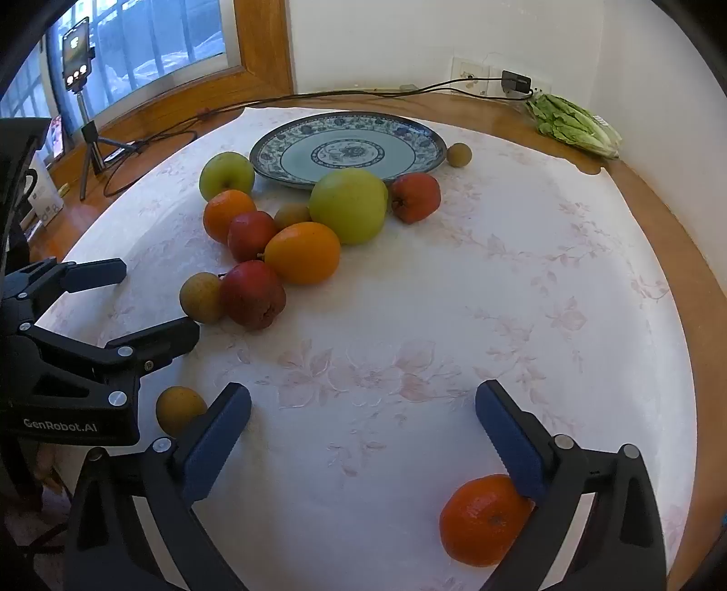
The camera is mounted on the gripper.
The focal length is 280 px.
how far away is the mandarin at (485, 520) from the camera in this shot 6.1 centimetres.
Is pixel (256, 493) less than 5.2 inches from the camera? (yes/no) Yes.
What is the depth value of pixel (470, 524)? 6.3 centimetres.
